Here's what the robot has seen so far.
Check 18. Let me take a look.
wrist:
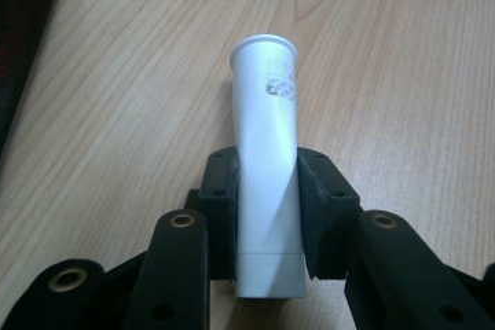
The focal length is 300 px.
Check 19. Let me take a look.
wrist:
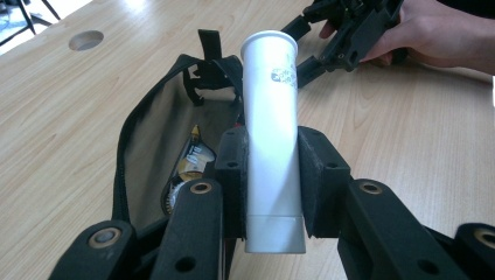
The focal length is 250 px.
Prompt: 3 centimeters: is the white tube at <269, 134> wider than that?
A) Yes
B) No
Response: B) No

